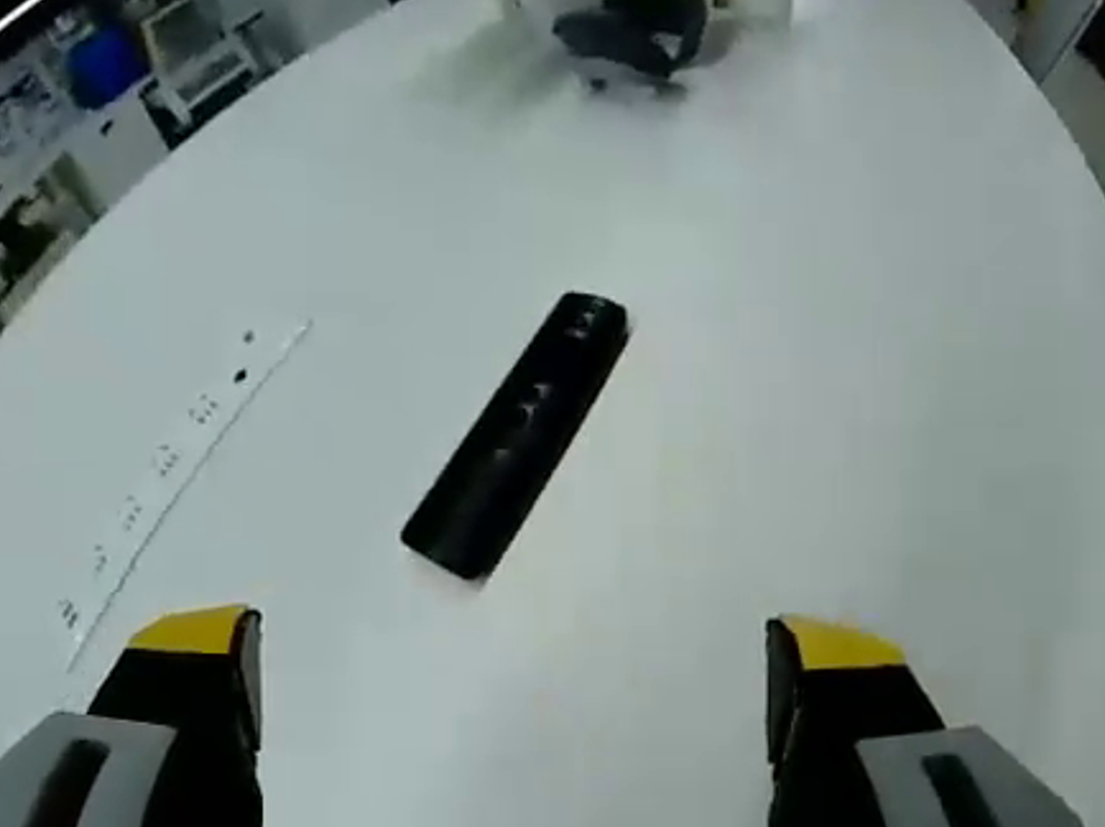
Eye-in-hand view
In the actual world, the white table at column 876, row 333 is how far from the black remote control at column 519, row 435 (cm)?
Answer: ~19 cm
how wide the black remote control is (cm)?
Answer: ~4 cm
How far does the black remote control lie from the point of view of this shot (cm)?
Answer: ~24 cm
